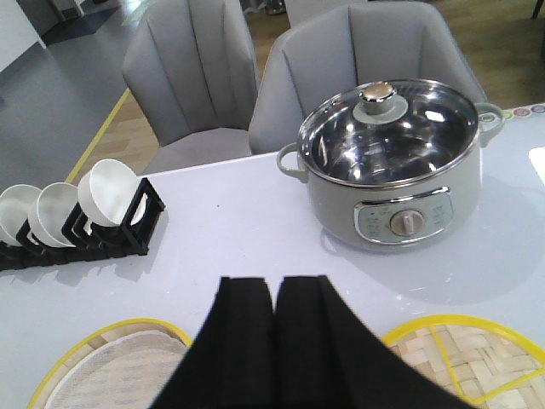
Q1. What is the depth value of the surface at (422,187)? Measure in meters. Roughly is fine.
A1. 0.49 meters.

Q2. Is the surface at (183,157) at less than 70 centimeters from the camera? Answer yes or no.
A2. No.

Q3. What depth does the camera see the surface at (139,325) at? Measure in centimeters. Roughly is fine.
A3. 54 centimeters.

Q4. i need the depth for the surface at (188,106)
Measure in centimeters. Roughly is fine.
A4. 155 centimeters.

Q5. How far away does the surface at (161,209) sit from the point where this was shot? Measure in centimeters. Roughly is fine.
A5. 80 centimeters.

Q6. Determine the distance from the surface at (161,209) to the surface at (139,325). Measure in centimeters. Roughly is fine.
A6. 30 centimeters.

